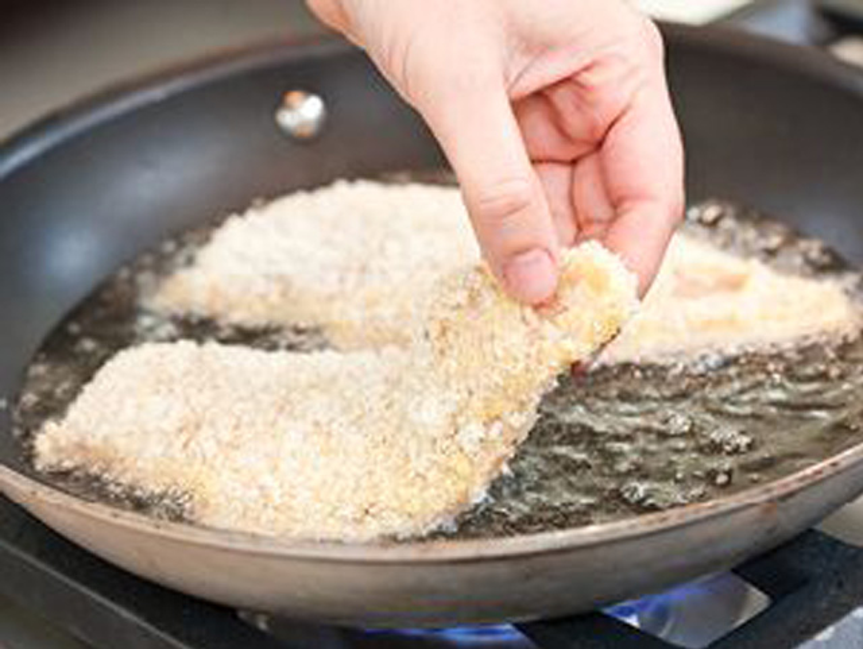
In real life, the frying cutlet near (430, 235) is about 193 millimetres long.
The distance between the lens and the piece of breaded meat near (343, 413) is 568 millimetres.
